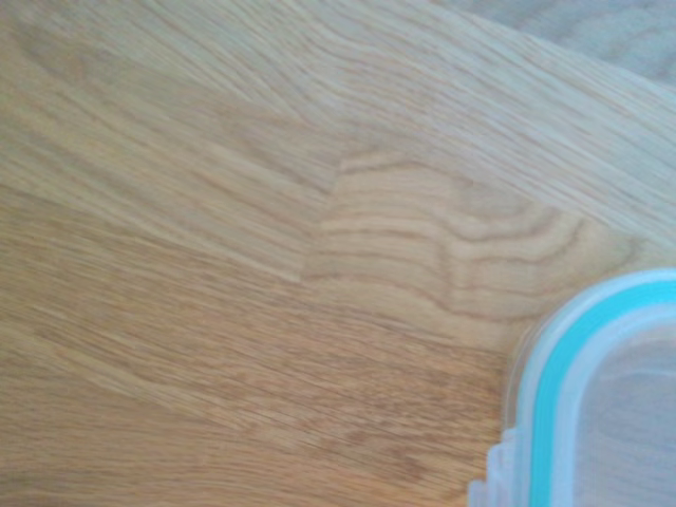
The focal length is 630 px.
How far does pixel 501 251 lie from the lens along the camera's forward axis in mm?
208

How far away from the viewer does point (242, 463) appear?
0.203 meters

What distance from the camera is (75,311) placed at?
0.201 meters

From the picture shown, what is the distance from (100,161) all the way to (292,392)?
0.314 ft

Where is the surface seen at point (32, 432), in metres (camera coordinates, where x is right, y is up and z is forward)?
(-0.099, -0.055, 0.200)

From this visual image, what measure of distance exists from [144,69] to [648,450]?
8.05 inches

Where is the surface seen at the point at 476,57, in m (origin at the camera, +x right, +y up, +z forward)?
(0.043, 0.066, 0.209)

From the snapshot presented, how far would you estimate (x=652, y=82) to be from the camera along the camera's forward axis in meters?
0.212

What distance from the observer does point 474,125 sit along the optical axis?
20.9cm

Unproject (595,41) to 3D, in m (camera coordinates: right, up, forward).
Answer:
(0.082, 0.071, 0.211)

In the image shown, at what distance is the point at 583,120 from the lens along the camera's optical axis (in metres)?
0.211

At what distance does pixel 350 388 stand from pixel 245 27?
4.77 inches

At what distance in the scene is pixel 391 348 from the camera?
0.676 ft

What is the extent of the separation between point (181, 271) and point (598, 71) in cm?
15.2

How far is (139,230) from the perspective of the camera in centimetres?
20.3

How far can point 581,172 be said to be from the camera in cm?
21.0

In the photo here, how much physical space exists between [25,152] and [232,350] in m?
0.090
